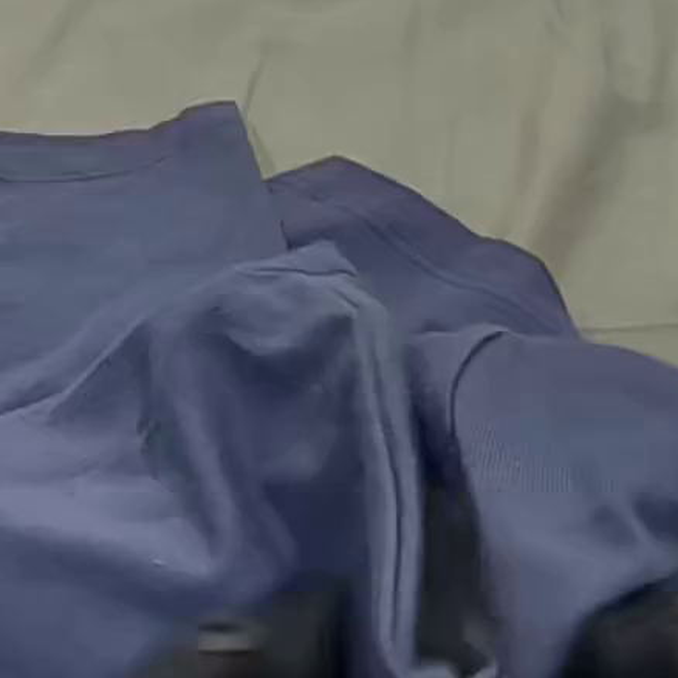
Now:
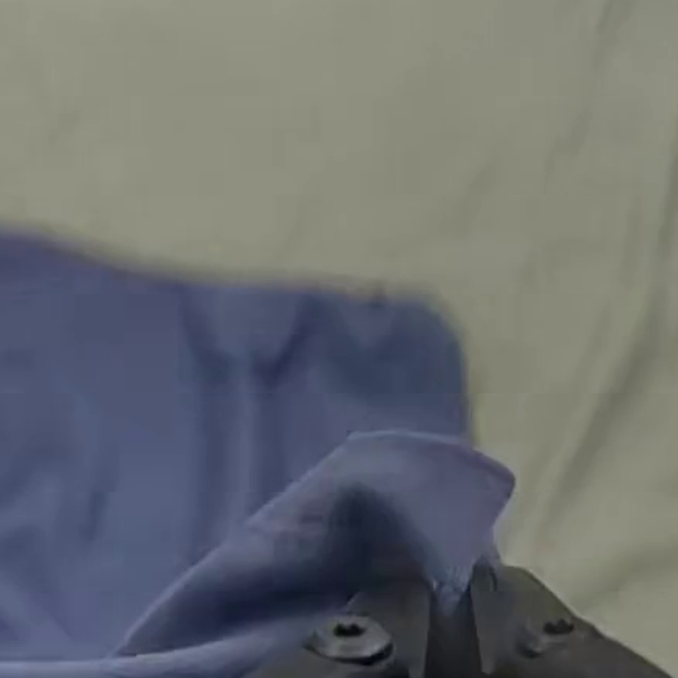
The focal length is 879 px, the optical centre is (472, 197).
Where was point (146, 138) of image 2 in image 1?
out of view
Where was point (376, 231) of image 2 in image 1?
[184, 6]
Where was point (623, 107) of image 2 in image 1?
out of view
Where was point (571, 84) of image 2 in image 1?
out of view
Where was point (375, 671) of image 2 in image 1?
on the gripper
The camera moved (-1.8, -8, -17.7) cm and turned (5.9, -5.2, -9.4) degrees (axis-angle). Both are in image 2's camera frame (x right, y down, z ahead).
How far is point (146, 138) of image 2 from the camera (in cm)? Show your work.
Match in image 1: out of view, so can't triangulate
Estimated depth ≈ 57.0 cm
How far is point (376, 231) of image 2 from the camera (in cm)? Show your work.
Match in image 1: (184, 6)
Lens distortion: too large to triangulate
Estimated depth ≈ 54.5 cm
